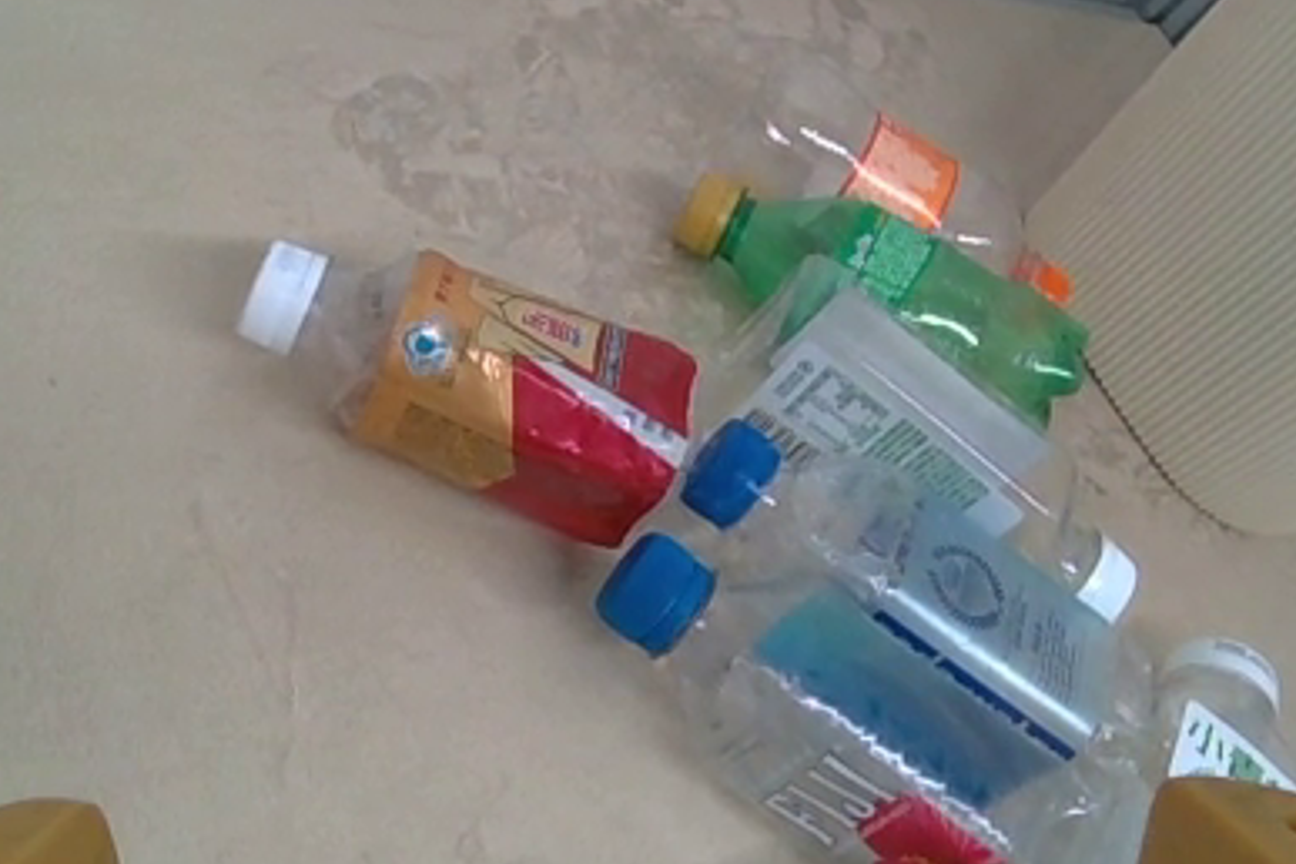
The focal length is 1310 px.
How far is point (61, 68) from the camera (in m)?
0.422
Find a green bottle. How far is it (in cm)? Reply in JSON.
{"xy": [1002, 333], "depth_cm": 48.5}
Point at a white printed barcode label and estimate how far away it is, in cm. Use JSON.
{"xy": [1210, 745], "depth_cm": 42.7}
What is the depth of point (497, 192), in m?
0.486
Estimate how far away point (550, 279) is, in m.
0.472
